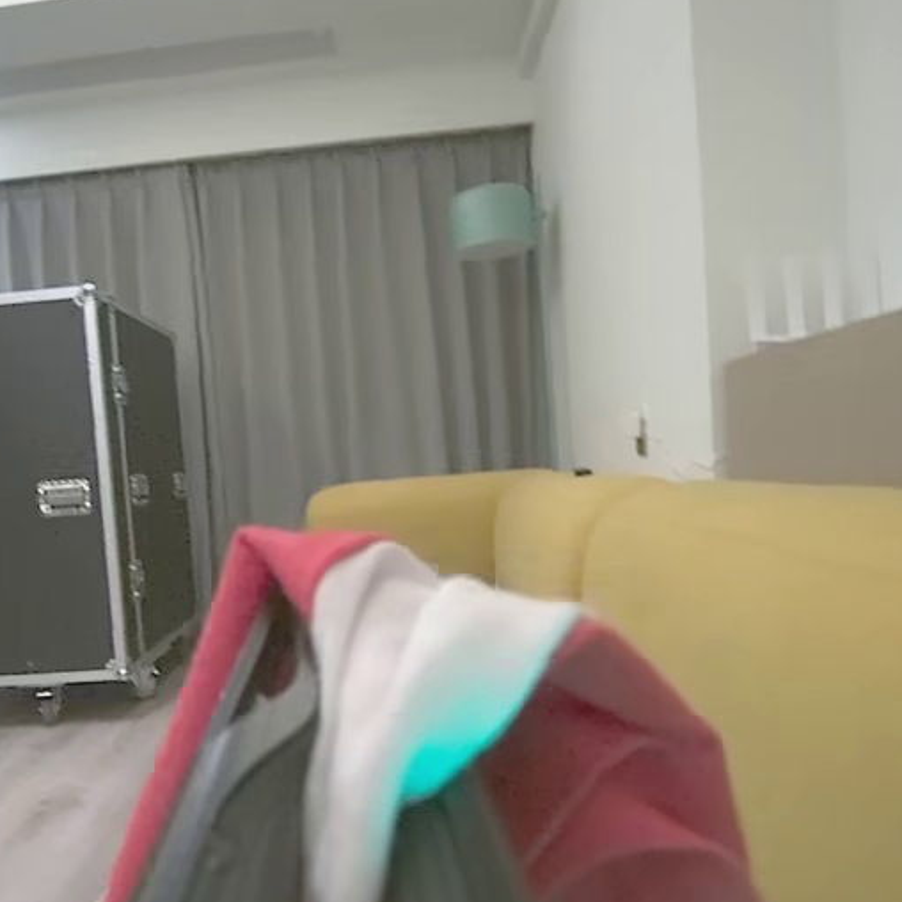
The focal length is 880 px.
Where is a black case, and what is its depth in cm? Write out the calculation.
Position in the image: (20, 380)
Opposite edges: (12, 295), (51, 692)
Span in pixels = √((51 - 12)² + (692 - 295)²) = 399 px
Real span ≈ 116.3 cm
Distance = focal length · real span / span in pixels = 880 · 116.3 / 399 = 256.5 cm
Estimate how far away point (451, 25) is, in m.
3.177
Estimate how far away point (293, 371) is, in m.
3.580
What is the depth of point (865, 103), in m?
1.517
